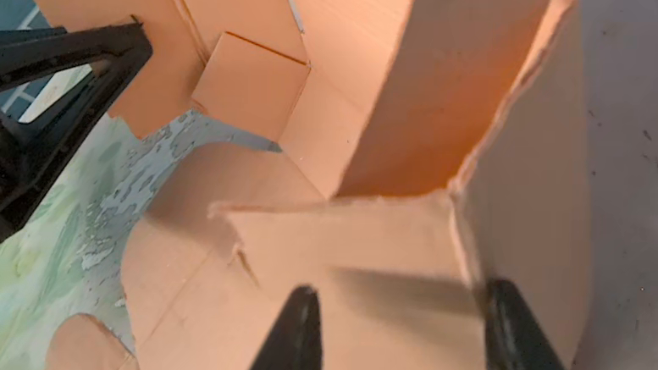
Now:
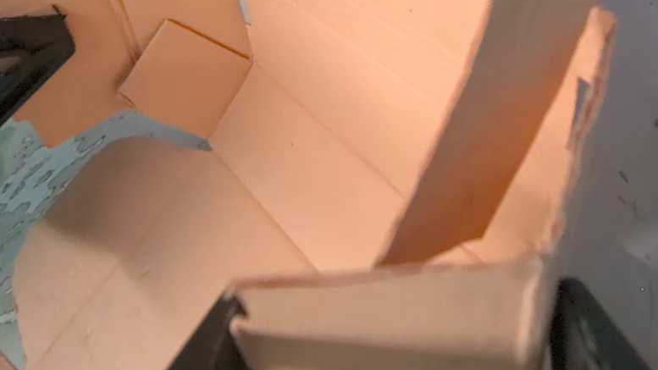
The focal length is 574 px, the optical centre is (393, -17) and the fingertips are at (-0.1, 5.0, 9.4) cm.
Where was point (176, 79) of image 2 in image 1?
[240, 81]
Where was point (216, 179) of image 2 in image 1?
[286, 177]
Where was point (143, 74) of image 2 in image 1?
[212, 78]
